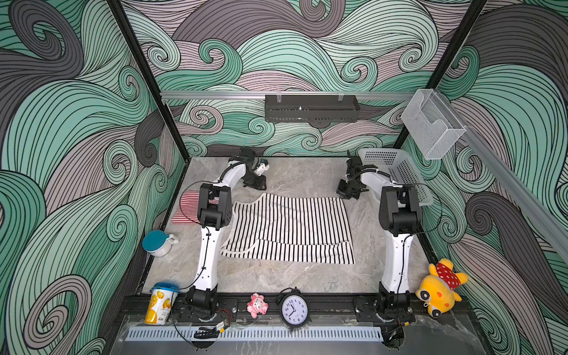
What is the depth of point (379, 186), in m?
0.68
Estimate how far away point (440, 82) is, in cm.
90.0
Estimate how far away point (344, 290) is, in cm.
79.5
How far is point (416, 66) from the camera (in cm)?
88.9
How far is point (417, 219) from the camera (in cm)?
59.8
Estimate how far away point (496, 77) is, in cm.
67.8
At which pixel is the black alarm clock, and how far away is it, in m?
(295, 309), 0.727 m
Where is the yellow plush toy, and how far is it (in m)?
(436, 291), 0.720 m
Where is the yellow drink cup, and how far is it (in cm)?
(163, 294), 71.8 cm
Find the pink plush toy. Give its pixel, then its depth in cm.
(256, 305), 72.6 cm
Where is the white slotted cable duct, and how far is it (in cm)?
(372, 333), 70.9 cm
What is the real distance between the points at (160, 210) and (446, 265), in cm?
121.3
